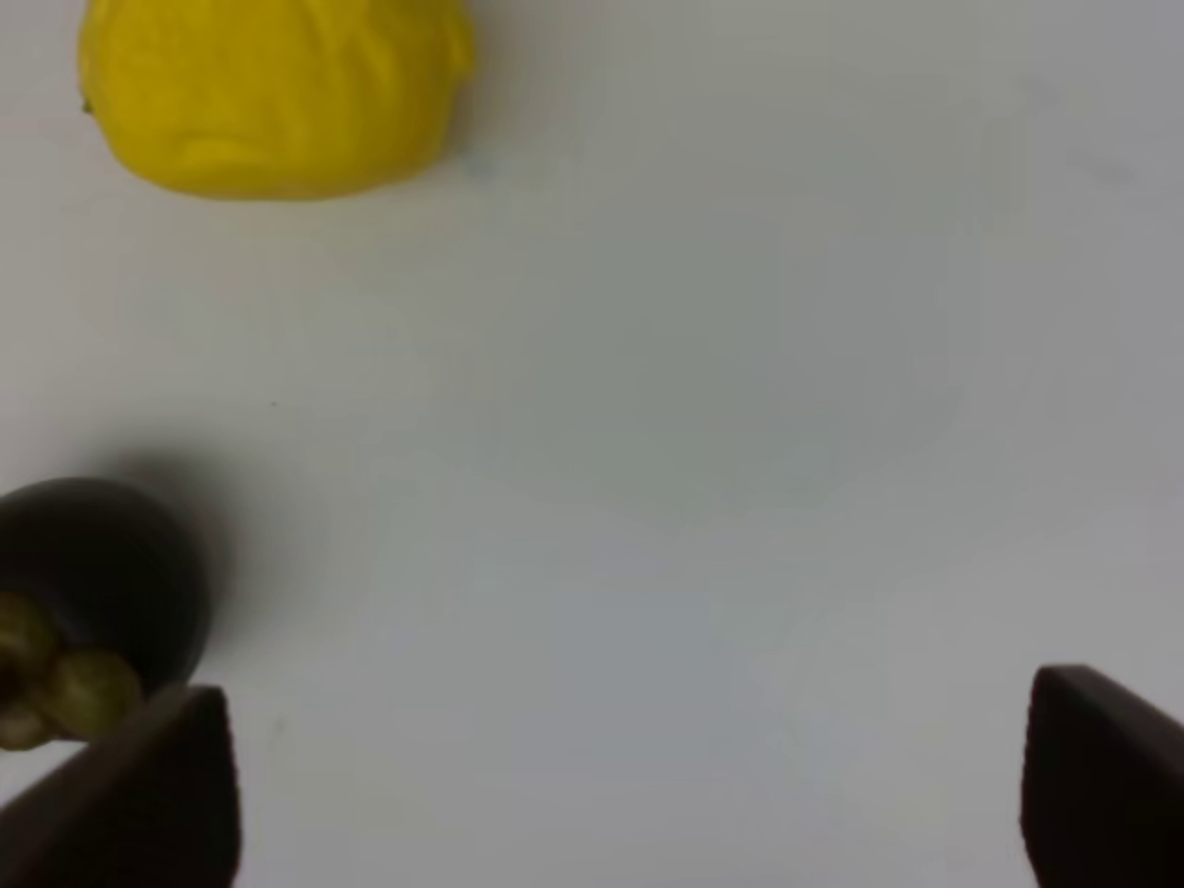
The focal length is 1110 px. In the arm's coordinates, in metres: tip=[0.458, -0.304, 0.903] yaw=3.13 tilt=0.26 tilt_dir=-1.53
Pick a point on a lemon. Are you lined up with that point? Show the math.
Lemon: pixel (274, 95)
Going straight down, the gripper lands at: (614, 474)
Gap right in the image: about -0.073 m
Gap up in the image: about 0.091 m
Image right, in the arm's axes = (cos(yaw), sin(yaw)) = (cos(3.13), sin(3.13)) = (-1.000, 0.012)
Image up, in the arm's axes = (-sin(yaw), cos(yaw)) = (-0.012, -1.000)
Move = gap right * image right + gap up * image up = -0.073 * (-1.000, 0.012) + 0.091 * (-0.012, -1.000) = (0.072, -0.092) m
Goal = tip + move = (0.458, -0.304) + (0.072, -0.092) = (0.530, -0.396) m
Length of the move = sqrt(0.072^2 + (-0.092)^2) = 0.117 m
Lined up (within 0.02 m)? 0.117 >= 0.02, so no
